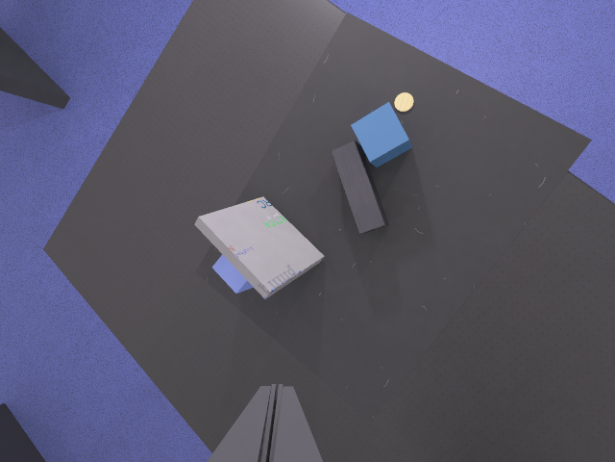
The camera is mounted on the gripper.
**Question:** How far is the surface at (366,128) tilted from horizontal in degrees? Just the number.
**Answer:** 0

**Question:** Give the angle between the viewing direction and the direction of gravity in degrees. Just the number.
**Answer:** 19

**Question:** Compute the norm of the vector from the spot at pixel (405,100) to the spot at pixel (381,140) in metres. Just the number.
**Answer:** 0.077

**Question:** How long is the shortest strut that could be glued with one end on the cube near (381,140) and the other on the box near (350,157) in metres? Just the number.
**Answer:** 0.004

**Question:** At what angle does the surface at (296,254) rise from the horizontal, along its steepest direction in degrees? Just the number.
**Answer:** 72

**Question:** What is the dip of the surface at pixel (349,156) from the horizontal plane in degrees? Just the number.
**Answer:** 0

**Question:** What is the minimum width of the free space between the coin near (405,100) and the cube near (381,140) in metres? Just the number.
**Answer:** 0.006

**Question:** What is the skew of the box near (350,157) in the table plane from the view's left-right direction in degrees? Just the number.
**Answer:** 70

